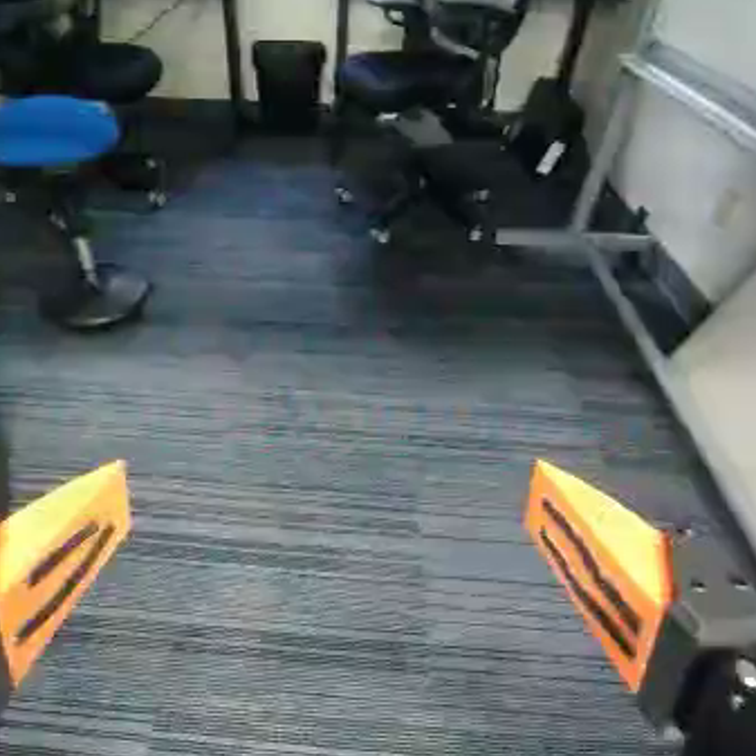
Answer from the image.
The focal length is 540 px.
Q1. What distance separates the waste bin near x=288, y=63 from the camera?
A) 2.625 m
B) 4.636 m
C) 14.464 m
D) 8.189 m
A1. A

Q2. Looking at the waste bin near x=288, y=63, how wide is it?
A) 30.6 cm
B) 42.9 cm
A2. A

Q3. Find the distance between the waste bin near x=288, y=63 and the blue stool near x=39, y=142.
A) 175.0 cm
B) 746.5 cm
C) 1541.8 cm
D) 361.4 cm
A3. A

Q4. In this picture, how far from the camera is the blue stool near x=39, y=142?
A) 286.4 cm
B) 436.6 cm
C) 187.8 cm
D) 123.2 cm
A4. D

